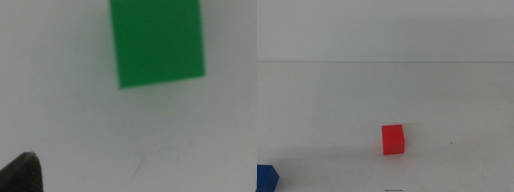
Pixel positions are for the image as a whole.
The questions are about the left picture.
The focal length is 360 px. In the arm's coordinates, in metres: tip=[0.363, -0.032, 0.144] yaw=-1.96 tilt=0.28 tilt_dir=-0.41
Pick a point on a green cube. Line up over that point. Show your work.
Green cube: at (156, 35)
Where the gripper would land: (139, 113)
Gap right in the picture: about 0.007 m
Gap up in the picture: about 0.052 m
Picture right, in the arm's axes = (cos(yaw), sin(yaw)) = (cos(-1.96), sin(-1.96)) = (-0.379, -0.925)
Picture up, in the arm's axes = (-sin(yaw), cos(yaw)) = (0.925, -0.379)
Move = gap right * picture right + gap up * picture up = 0.007 * (-0.379, -0.925) + 0.052 * (0.925, -0.379) = (0.045, -0.026) m
Target = tip + move = (0.363, -0.032) + (0.045, -0.026) = (0.408, -0.058) m
Length of the move = sqrt(0.045^2 + (-0.026)^2) = 0.052 m
Already lined up (within 0.02 m)? 0.052 >= 0.02, so no
